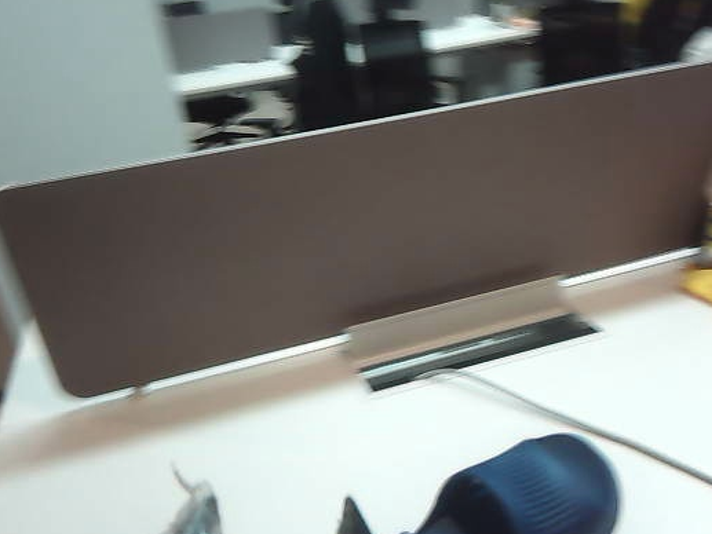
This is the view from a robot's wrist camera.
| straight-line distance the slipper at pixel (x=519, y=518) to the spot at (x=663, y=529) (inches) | 8.4 |
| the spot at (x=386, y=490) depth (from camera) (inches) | 28.2 |
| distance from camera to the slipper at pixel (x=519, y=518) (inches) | 20.7 |
